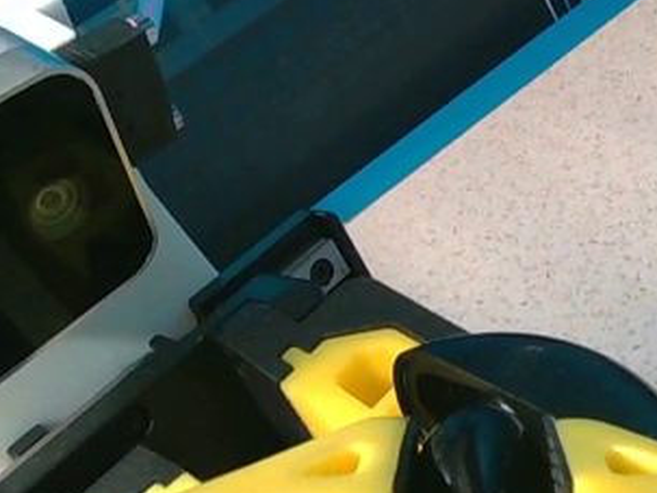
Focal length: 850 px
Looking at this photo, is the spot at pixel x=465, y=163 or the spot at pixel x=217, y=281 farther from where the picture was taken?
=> the spot at pixel x=465, y=163
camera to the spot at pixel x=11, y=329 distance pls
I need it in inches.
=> 5.5 in
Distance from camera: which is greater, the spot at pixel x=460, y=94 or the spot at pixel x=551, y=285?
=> the spot at pixel x=460, y=94
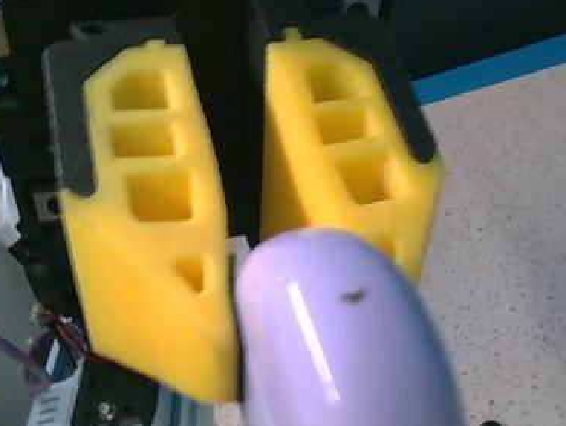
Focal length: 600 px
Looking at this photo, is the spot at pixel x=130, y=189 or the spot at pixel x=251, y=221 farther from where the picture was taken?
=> the spot at pixel x=251, y=221
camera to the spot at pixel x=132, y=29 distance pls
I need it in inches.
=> 4.7 in
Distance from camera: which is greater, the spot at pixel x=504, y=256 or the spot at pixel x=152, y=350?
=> the spot at pixel x=504, y=256
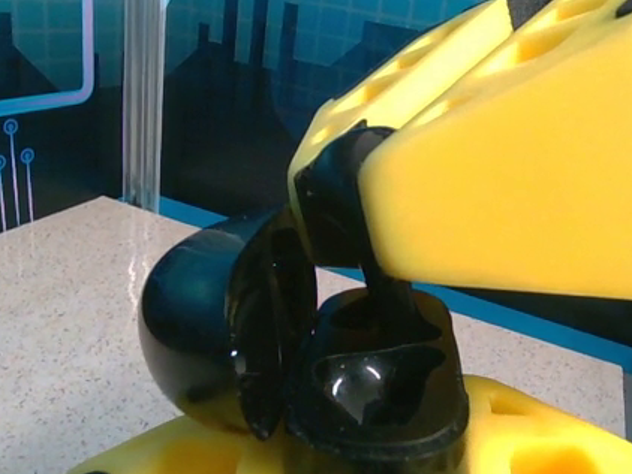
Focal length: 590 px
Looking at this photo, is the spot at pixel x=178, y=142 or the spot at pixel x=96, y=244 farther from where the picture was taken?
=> the spot at pixel x=178, y=142
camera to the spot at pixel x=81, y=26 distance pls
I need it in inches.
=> 28.7 in
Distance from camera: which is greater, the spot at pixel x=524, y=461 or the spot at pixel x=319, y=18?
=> the spot at pixel x=319, y=18
